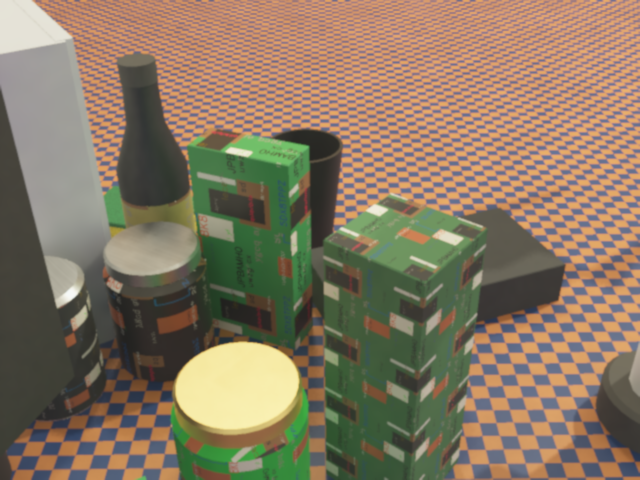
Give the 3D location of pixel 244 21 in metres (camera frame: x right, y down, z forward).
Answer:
(-0.142, -0.410, 1.429)

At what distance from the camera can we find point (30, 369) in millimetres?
471

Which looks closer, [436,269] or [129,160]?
[436,269]

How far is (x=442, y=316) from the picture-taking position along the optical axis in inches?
17.03

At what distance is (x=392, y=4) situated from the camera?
1.51 metres

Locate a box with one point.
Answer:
[255, 233]

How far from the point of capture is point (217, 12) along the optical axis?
1479 millimetres

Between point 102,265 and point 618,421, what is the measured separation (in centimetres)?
41.9

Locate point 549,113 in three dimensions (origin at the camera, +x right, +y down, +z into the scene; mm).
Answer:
(320, -176, 1062)

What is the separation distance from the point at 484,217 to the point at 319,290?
0.19 meters

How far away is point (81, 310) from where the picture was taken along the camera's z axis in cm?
56.0

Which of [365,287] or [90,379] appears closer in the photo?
[365,287]

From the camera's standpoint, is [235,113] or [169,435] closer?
[169,435]

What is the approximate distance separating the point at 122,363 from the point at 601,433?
382 millimetres

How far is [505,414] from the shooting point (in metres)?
0.59

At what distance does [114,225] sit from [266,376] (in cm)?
40.0

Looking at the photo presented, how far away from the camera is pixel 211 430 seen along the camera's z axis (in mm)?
406

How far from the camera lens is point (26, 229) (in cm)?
44.4
